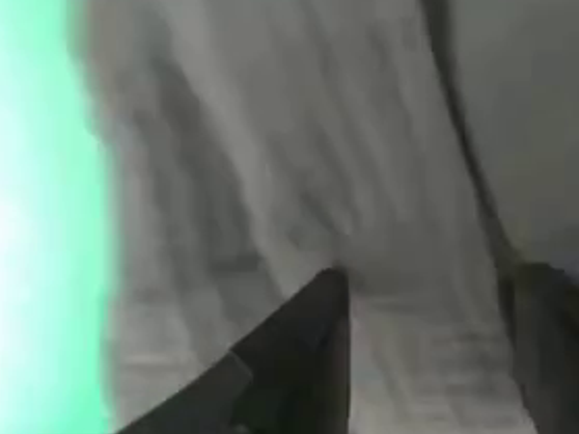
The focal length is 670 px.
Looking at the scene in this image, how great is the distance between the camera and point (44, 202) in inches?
6.22

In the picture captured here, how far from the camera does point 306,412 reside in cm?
7.4

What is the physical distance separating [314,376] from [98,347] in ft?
0.37

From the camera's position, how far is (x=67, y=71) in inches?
5.46

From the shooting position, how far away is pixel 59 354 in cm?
18.4

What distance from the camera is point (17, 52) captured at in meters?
0.14

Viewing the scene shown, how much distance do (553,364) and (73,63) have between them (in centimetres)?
10.5

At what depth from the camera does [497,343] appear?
0.12 metres

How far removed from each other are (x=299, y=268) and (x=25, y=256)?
3.00 inches

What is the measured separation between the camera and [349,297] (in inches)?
4.52

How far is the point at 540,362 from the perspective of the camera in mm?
87

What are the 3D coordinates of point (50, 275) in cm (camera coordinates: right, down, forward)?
(-5.7, 1.4, 17.0)

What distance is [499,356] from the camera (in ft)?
0.41

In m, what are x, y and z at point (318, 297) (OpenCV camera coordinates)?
(0.004, 0.011, 0.094)

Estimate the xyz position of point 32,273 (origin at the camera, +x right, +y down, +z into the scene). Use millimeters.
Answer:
(-61, 13, 170)
